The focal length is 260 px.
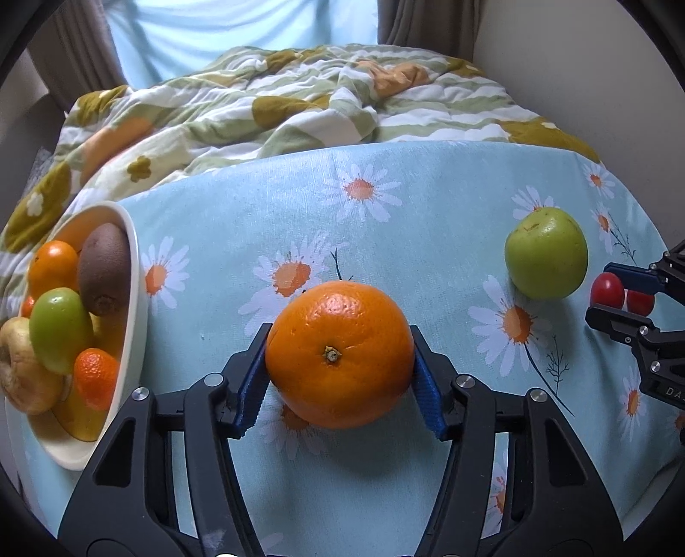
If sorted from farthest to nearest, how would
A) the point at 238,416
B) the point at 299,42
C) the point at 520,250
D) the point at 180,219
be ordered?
1. the point at 299,42
2. the point at 180,219
3. the point at 520,250
4. the point at 238,416

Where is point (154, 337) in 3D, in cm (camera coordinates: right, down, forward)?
(-11.4, 4.6, 12.7)

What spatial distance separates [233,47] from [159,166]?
0.81 metres

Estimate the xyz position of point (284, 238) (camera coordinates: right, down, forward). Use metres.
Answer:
(-0.034, -0.014, 0.157)

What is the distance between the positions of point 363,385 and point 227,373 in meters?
0.04

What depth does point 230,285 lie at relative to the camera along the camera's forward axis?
14.3 cm

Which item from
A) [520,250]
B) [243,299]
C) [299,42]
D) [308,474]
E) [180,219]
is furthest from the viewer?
[299,42]

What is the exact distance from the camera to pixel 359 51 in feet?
2.47

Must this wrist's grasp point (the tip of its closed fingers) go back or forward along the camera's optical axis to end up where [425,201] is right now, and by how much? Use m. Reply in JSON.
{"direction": "forward", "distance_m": 0.037}

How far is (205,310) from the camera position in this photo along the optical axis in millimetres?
136

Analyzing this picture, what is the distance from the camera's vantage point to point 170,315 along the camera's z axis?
134 millimetres

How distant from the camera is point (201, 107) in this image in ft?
1.85

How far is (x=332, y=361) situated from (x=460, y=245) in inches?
4.43

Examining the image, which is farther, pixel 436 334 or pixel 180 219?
pixel 180 219

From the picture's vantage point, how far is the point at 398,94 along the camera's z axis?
1.945 feet

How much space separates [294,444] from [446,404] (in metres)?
0.08

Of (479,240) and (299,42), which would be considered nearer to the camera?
(479,240)

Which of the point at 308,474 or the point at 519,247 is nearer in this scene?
the point at 308,474

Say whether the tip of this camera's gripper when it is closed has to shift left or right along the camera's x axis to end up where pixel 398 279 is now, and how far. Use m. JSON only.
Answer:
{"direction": "right", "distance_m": 0.032}

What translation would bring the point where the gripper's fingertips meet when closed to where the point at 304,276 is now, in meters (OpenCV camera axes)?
(-0.020, -0.027, 0.014)

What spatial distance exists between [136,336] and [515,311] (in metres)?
0.20

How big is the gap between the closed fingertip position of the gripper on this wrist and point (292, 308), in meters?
0.04

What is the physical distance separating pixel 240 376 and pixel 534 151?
12.11 inches

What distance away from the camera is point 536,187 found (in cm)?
17.6

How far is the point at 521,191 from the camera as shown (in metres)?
0.17

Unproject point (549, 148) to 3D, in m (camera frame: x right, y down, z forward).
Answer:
(0.238, -0.129, 0.209)

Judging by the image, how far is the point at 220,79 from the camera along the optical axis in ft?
2.08
